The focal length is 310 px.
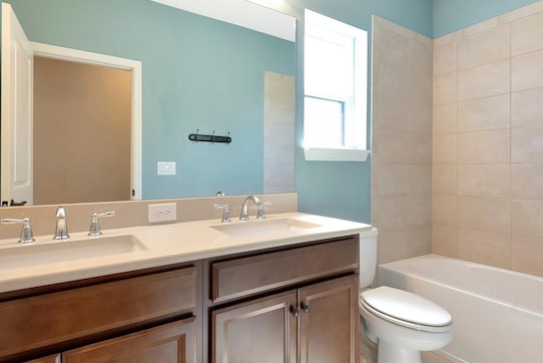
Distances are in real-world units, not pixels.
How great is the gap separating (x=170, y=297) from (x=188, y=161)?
0.76m

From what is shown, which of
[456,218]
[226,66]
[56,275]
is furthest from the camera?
[456,218]

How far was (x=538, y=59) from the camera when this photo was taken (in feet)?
6.77

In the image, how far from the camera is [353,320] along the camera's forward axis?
1395 millimetres

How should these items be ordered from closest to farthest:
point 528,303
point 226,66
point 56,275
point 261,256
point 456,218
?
point 56,275
point 261,256
point 226,66
point 528,303
point 456,218

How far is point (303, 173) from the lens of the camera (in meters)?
1.93

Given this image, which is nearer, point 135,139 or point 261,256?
point 261,256

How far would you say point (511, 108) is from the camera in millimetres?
2190

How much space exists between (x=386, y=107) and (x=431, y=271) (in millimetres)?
1317

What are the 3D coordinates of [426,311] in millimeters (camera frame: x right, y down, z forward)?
(776, 653, 1580)

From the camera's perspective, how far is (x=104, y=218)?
50.8 inches

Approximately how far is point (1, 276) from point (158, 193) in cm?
76

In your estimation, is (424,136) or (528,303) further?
(424,136)

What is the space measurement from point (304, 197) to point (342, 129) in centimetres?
67

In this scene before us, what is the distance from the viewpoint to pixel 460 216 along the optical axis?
2.51 metres

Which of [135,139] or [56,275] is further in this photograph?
[135,139]

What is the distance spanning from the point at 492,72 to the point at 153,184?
2.44 m

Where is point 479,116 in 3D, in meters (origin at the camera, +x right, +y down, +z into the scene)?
(1.55, -0.48, 2.36)

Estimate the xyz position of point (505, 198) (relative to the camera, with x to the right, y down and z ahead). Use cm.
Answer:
(165, 12, 224)

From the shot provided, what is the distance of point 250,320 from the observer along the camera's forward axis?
109 centimetres

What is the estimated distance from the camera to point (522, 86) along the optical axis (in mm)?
2134

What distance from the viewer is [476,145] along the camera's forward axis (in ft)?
7.80

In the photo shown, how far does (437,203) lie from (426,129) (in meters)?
0.62
